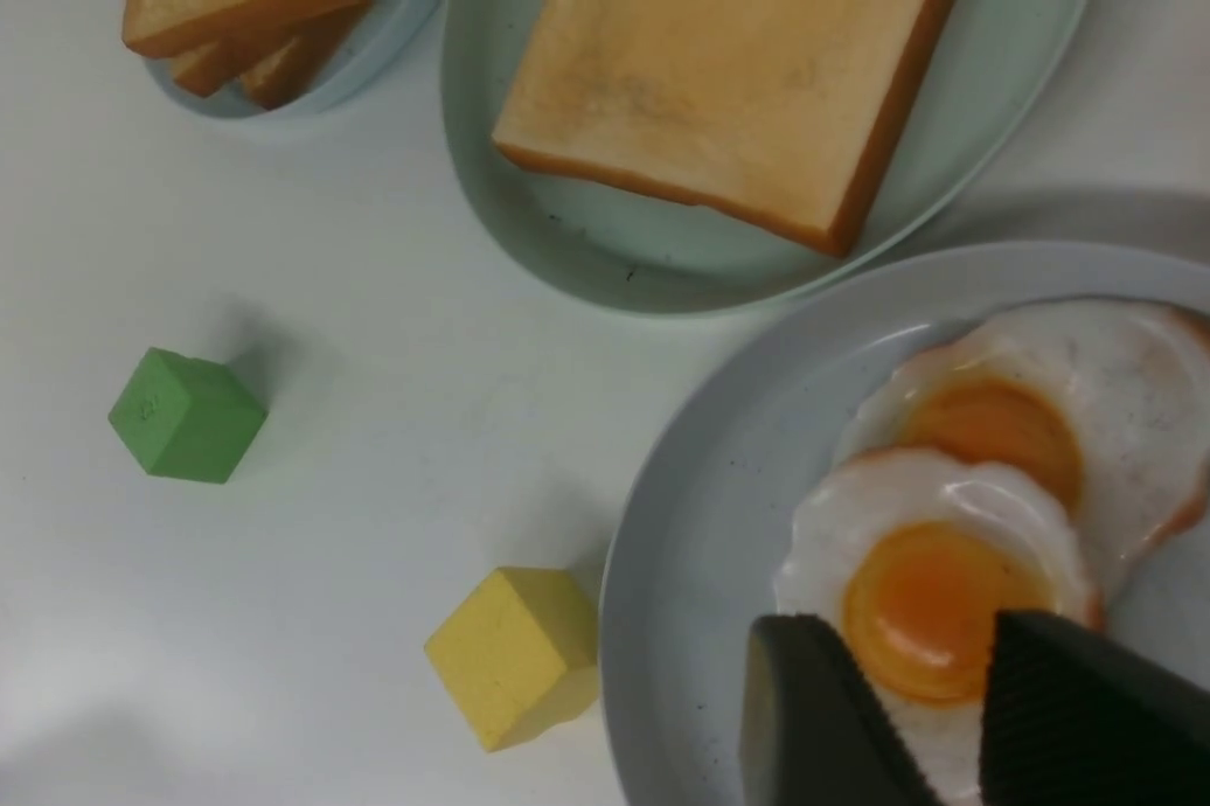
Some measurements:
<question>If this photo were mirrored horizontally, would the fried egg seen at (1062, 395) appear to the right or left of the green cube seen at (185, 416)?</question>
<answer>left</answer>
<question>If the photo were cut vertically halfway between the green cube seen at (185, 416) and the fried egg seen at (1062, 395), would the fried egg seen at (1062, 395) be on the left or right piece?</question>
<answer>right</answer>
